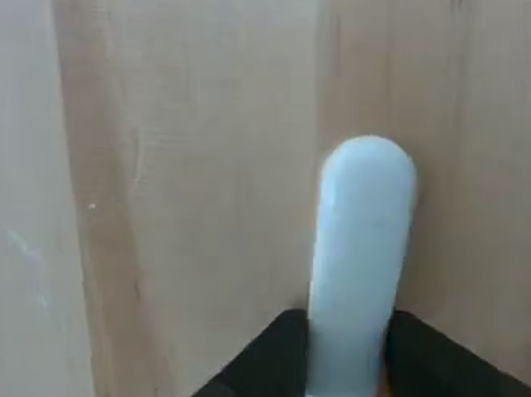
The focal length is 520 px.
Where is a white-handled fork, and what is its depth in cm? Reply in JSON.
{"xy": [352, 283], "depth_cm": 9.2}
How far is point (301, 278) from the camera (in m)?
0.099
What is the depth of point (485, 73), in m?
0.089
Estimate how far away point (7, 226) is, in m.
0.091
